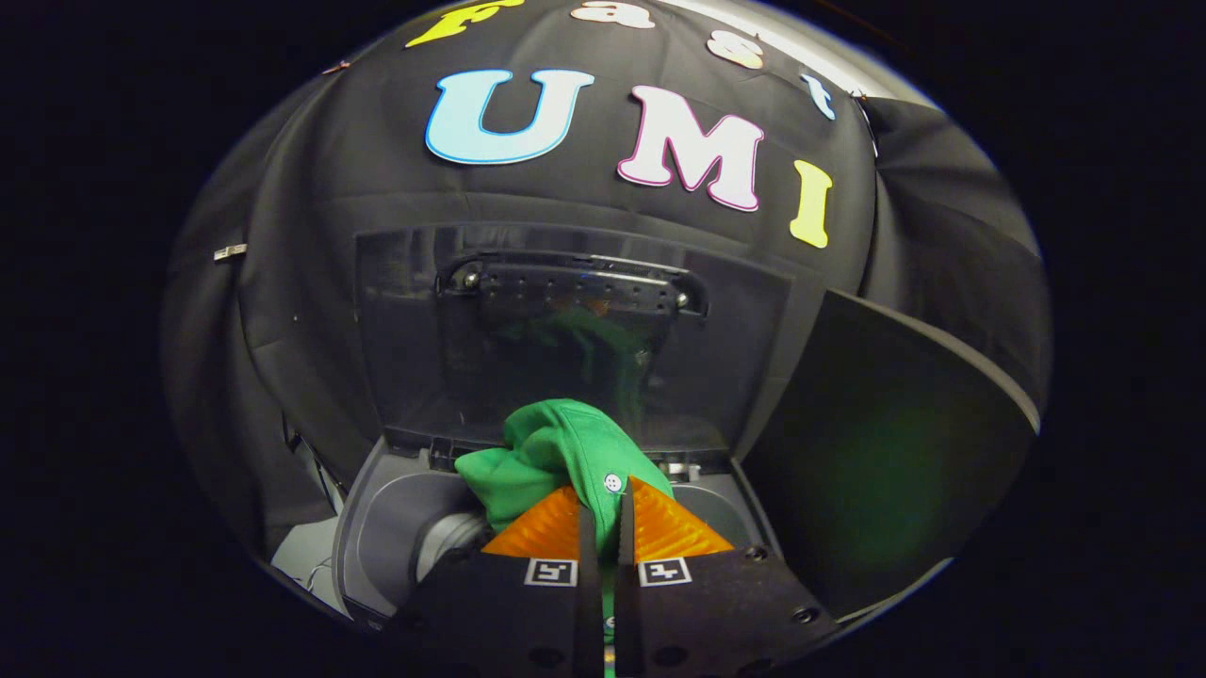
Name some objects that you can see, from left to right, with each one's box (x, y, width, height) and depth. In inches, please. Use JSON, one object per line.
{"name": "black panel", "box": [357, 223, 462, 227], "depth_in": 8.3}
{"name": "yellow letter I", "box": [790, 160, 43, 89], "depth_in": 26.3}

